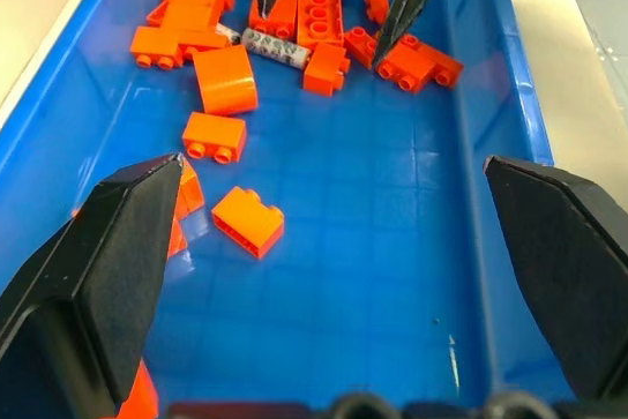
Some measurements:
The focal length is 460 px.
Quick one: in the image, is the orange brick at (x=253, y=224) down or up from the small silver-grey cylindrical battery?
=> down
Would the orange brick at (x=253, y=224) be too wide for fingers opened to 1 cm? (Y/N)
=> Y
